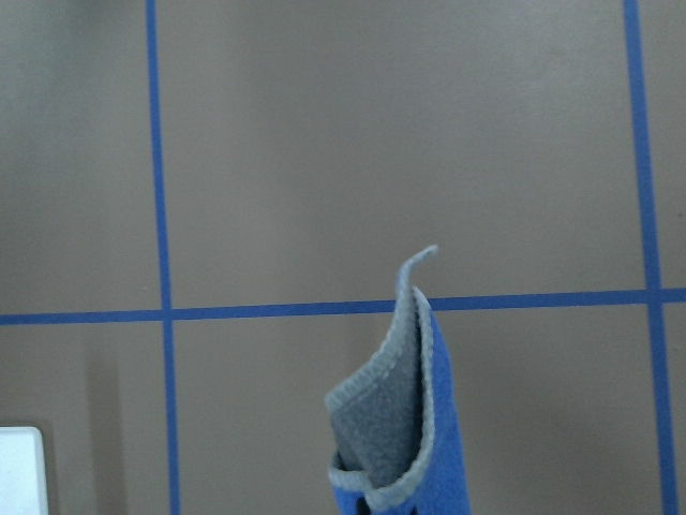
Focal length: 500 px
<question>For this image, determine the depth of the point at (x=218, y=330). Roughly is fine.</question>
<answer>436 millimeters.</answer>
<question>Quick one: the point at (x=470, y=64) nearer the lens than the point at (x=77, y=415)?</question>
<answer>Yep.</answer>
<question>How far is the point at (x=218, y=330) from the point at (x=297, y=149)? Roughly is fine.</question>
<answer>172 millimeters.</answer>
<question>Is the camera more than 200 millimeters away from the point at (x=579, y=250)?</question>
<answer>Yep.</answer>
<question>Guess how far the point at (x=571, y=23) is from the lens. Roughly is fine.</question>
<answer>372 millimeters.</answer>
